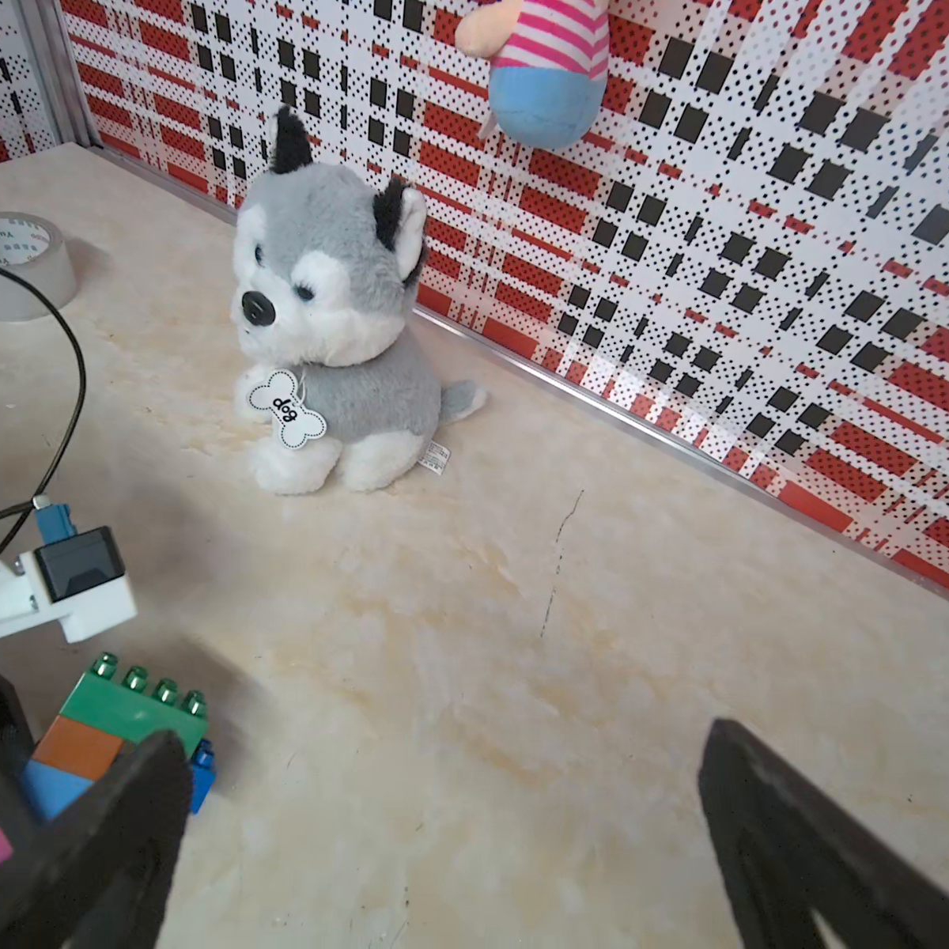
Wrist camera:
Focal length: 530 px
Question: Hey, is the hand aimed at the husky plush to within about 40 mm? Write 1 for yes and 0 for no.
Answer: 0

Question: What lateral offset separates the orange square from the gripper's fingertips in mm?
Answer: 170 mm left

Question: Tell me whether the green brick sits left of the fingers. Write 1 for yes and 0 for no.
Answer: 1

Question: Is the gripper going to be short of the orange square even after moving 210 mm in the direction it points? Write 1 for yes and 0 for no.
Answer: 0

